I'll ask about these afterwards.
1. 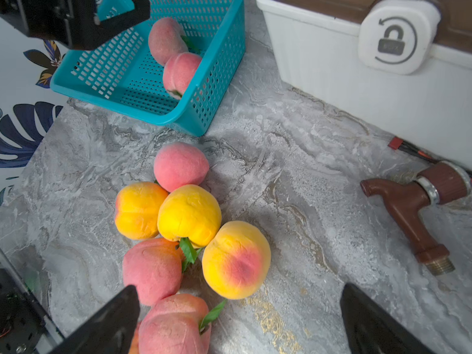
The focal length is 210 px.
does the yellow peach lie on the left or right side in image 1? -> Left.
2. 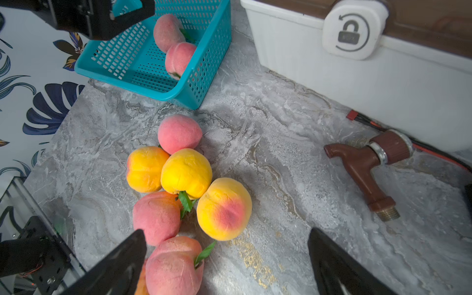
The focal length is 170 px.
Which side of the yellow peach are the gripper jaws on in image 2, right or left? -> Right.
